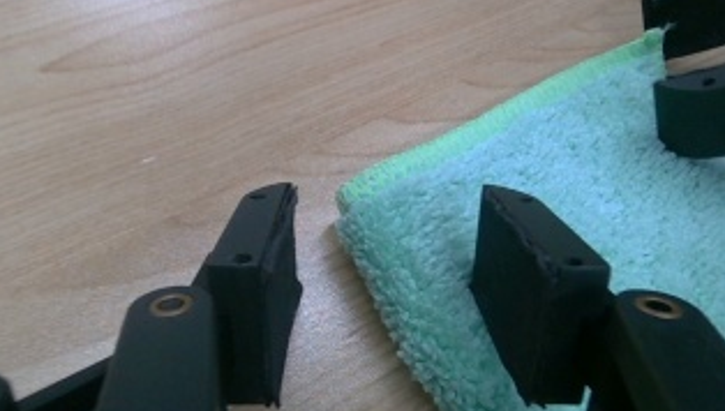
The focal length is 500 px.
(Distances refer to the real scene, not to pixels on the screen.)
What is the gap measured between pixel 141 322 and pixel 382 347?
0.058 m

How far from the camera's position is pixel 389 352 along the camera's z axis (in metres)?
0.108

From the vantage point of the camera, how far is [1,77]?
125 mm

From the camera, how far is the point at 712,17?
0.157 m

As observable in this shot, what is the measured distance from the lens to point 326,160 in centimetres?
13.1

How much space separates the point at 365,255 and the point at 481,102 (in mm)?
71

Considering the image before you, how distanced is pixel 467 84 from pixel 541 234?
0.273 ft

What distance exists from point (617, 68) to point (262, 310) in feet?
0.452

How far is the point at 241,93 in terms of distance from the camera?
0.136m

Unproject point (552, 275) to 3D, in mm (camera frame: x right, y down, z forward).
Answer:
(28, 10, 73)

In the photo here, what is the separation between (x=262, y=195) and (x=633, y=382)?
2.54 inches

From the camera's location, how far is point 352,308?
0.366 ft

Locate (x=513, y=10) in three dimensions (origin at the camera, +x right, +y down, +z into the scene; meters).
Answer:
(0.051, -0.066, 0.174)

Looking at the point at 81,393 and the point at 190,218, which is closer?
the point at 81,393

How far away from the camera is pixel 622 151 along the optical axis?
0.447 ft

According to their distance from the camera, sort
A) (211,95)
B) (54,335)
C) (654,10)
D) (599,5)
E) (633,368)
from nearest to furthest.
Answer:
(633,368) → (54,335) → (211,95) → (654,10) → (599,5)

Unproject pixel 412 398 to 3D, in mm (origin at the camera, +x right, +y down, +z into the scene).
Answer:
(11, 41, 105)

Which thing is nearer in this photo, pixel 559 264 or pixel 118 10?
pixel 559 264

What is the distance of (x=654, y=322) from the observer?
6.7 centimetres

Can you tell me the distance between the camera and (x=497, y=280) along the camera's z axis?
0.296 ft

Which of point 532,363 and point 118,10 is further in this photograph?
point 118,10

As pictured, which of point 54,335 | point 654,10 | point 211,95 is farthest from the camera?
point 654,10
